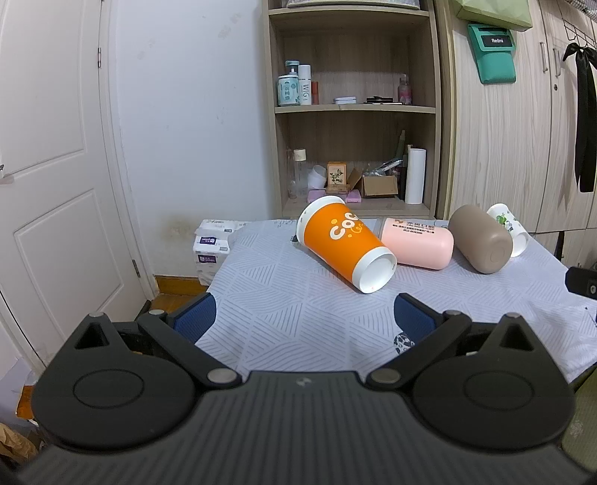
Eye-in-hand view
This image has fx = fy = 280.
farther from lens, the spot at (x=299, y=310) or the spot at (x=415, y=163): the spot at (x=415, y=163)
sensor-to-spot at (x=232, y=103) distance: 1063 millimetres
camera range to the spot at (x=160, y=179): 1221 millimetres
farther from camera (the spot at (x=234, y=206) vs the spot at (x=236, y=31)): the spot at (x=234, y=206)
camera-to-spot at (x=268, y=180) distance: 1188 millimetres
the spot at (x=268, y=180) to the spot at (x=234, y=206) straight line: 204 millimetres
